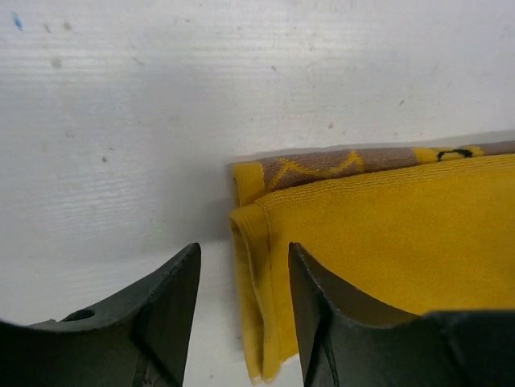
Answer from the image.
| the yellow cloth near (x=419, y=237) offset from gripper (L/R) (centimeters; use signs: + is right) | 11 |
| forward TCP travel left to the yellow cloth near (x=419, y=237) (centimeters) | 3 |
